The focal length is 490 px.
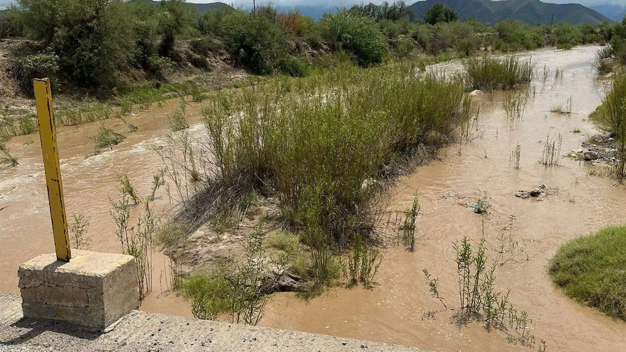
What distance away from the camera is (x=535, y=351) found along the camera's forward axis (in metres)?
4.24

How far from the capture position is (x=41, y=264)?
3790mm

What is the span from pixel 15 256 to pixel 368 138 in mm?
4758

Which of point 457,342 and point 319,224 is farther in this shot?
point 319,224

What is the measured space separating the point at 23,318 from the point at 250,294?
1.83 m

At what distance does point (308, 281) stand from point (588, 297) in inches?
115

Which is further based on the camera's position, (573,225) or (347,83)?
(347,83)

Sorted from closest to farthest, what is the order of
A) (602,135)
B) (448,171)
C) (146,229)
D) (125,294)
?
(125,294), (146,229), (448,171), (602,135)

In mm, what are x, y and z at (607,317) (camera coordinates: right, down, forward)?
(2881, 1389, 4669)

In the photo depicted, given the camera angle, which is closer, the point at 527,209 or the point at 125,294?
the point at 125,294

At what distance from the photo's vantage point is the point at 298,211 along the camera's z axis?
6410 mm

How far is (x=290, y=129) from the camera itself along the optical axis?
6907mm

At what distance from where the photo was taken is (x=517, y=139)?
1161 cm

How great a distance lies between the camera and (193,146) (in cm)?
1061

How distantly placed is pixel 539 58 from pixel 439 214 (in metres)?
28.8

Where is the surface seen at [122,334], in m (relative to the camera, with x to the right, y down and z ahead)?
(-1.34, 1.12, 3.56)

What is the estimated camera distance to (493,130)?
1253 cm

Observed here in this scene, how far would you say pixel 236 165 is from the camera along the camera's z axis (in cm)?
715

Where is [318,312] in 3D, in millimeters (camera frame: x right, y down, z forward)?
(57, 1377, 4993)

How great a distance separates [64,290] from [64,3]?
55.8 feet

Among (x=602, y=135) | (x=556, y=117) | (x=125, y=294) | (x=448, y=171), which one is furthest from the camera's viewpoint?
(x=556, y=117)

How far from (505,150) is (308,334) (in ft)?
27.8

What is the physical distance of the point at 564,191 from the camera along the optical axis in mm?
8175
